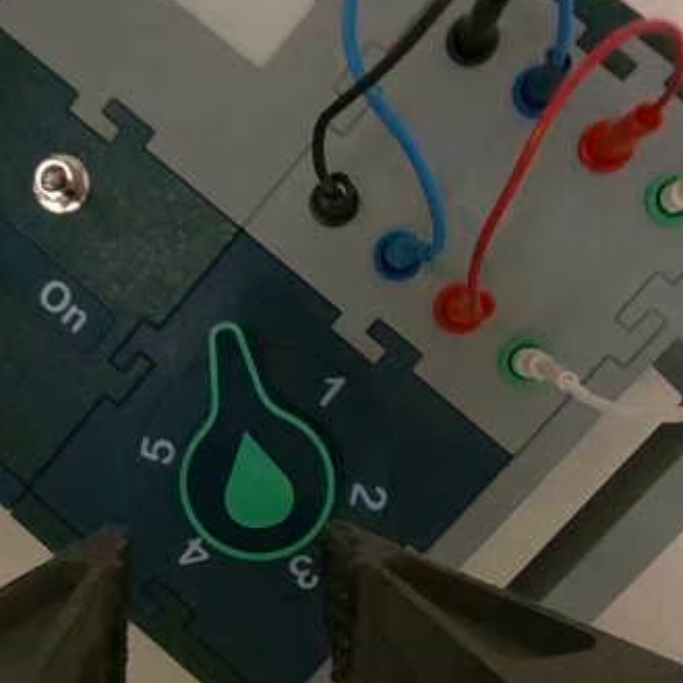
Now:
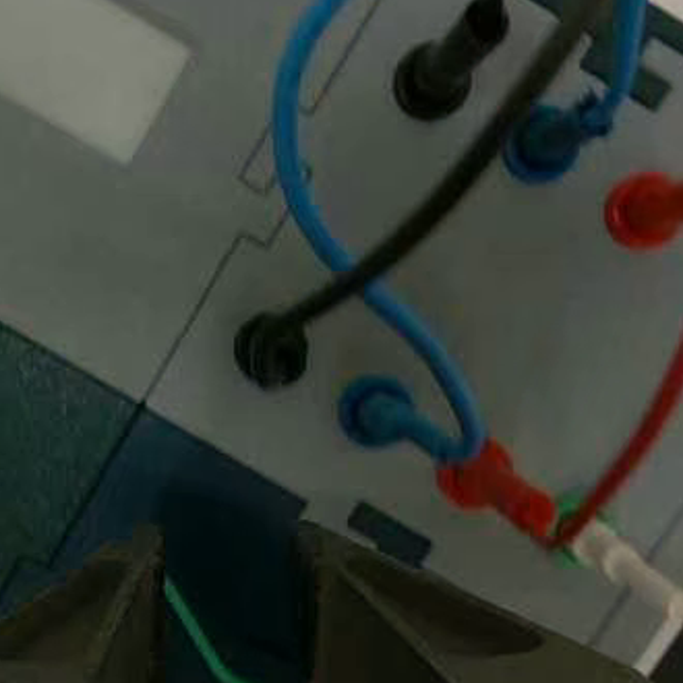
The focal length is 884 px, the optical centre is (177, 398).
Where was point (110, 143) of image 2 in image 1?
[252, 53]
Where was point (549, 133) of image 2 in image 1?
[539, 80]
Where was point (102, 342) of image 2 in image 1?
[223, 183]
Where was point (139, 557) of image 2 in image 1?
on the gripper
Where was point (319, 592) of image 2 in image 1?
on the gripper
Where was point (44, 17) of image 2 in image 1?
out of view
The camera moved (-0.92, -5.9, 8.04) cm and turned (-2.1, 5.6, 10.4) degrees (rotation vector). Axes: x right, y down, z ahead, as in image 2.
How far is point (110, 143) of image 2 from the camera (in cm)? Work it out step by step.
Same point in image 1: (252, 53)
Lens distortion: small
Corrected for the turn = (252, 53) rotated by (2.1, -5.6, -10.4) degrees = (99, 15)
Shift in y = 15 - 143 = -128 px
Pixels from centre = 15 - 398 = -383 px
Depth = (focal length * move down - pixels from centre * move ahead) / shift = (884 * (-5.9) - (-383) * 8.04) / (-128) = (-5215.6 - (-3079.32)) / (-128) = -2136.28 / (-128) = 16.7 cm
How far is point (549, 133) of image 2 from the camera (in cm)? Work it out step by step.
Same point in image 1: (539, 80)
Lens distortion: small
Corrected for the turn = (539, 80) rotated by (2.1, -5.6, -10.4) degrees = (382, 2)
Shift in x = 382 - 549 = -167 px
Pixels from centre = 382 - 177 = 205 px
Depth = (focal length * move right - pixels from centre * move ahead) / shift = (884 * (-0.92) - 205 * 8.04) / (-167) = (-813.28 - 1648.2) / (-167) = -2461.48 / (-167) = 14.7 cm
